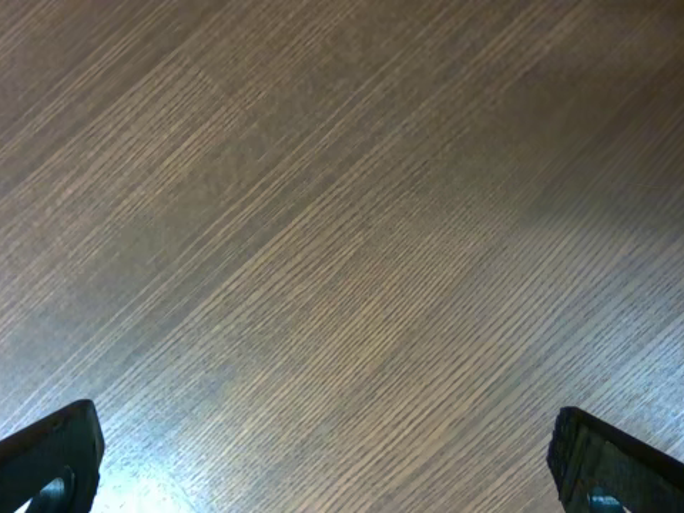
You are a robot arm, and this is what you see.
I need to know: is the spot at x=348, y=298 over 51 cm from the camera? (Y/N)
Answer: N
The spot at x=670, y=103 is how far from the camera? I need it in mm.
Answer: 248 mm
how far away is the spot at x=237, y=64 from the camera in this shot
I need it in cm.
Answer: 25.8 cm
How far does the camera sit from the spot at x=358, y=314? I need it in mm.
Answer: 247 mm
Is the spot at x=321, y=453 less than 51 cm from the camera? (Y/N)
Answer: Y
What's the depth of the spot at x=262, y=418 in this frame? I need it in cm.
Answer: 24.6 cm
